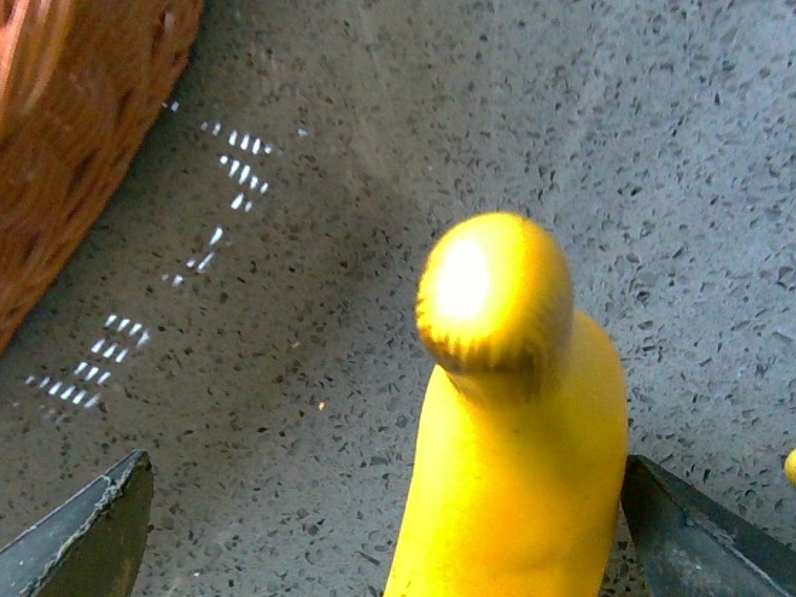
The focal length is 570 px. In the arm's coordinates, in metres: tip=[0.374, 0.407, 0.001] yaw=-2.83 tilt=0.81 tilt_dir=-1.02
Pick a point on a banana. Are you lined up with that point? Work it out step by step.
Banana: at (512, 479)
Where the gripper would land if lowered straight down: (414, 477)
Offset right in the image ~ 0.020 m
Offset up in the image ~ -0.002 m
Image right, in the arm's axes = (cos(yaw), sin(yaw)) = (cos(-2.83), sin(-2.83)) = (-0.952, -0.307)
Image up, in the arm's axes = (-sin(yaw), cos(yaw)) = (0.307, -0.952)
Move = offset right * image right + offset up * image up = 0.020 * (-0.952, -0.307) + (-0.002) * (0.307, -0.952) = (-0.020, -0.004) m
Target = tip + move = (0.374, 0.407) + (-0.020, -0.004) = (0.354, 0.403) m
Length of the move = sqrt((-0.020)**2 + (-0.004)**2) = 0.02040 m
Lined up (within 0.02 m)? 0.02040 >= 0.02, so no
